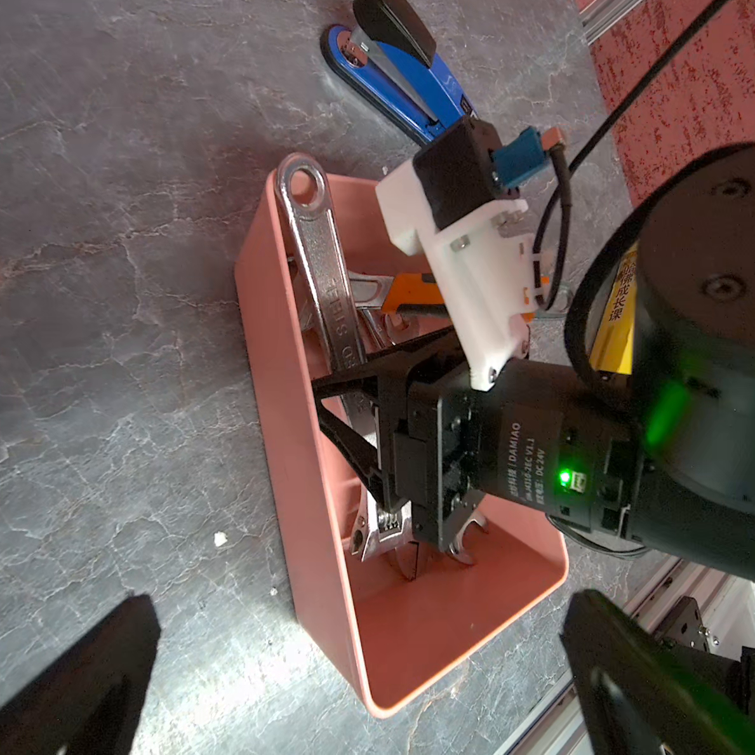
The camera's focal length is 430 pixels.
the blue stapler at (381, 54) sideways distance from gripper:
15 millimetres right
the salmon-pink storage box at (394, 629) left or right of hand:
Right
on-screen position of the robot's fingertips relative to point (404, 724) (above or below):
Above
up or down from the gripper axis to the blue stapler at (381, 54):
Up
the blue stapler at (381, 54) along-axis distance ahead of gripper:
337 millimetres
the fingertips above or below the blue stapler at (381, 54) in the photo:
Below
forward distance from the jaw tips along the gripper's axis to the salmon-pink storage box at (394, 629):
87 millimetres
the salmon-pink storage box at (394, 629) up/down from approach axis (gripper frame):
137 millimetres down
